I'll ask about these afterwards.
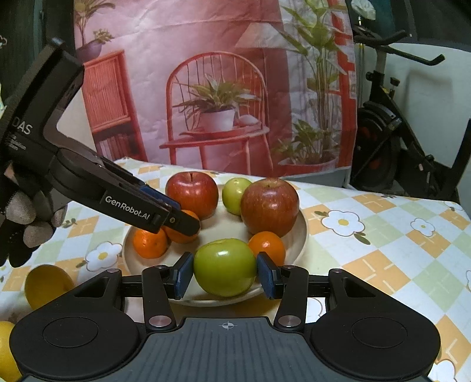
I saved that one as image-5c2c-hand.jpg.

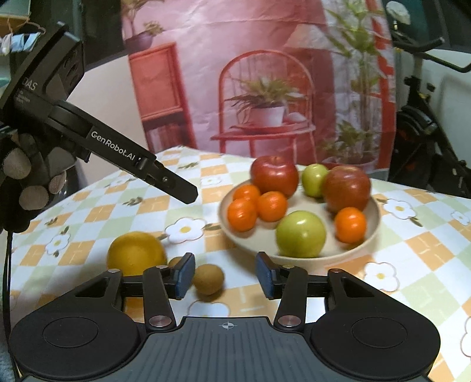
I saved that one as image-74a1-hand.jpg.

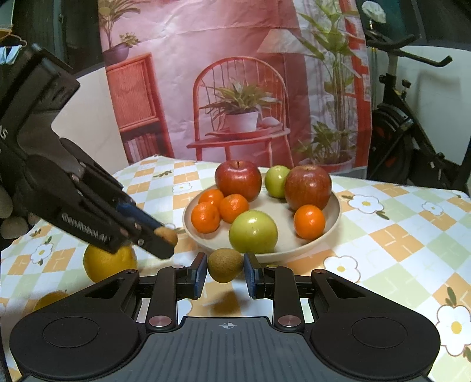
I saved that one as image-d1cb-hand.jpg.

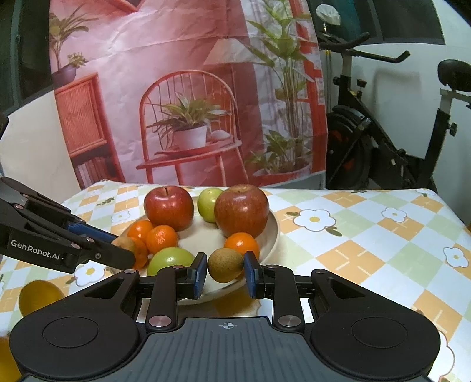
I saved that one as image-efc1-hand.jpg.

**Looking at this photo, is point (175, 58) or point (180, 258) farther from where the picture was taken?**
point (175, 58)

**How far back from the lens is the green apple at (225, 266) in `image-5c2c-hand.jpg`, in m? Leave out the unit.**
0.128

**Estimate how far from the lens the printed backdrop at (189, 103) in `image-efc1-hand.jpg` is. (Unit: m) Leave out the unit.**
0.808

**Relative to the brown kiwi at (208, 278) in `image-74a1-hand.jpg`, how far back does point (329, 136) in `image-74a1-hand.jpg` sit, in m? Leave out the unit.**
0.715

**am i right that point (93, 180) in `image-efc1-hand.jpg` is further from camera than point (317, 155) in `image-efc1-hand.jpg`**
Nope.

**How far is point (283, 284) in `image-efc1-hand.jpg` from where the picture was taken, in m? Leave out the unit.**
0.083

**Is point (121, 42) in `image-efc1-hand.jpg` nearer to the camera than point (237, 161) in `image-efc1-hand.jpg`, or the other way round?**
point (121, 42) in `image-efc1-hand.jpg`

